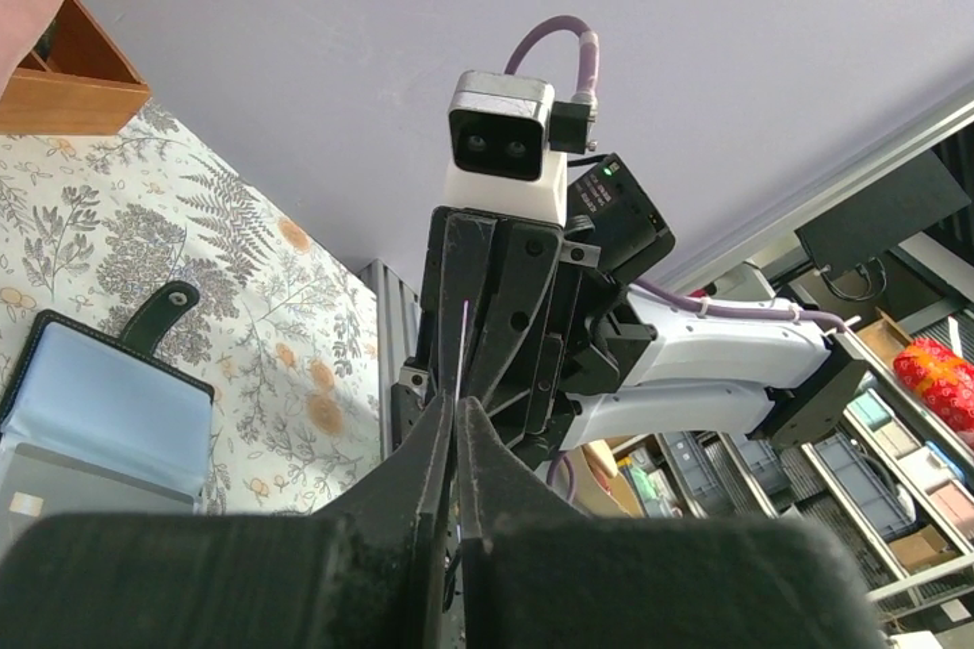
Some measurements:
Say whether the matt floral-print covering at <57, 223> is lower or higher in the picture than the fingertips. The matt floral-print covering at <57, 223> is higher in the picture.
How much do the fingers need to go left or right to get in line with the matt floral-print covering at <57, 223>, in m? It's 0.241 meters to the left.
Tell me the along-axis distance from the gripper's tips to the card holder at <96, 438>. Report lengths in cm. Roughly 5.4 centimeters.
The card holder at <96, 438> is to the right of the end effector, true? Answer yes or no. no
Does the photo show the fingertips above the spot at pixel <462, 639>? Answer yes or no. Yes.
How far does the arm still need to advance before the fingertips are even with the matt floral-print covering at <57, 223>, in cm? 18.8 centimeters more.
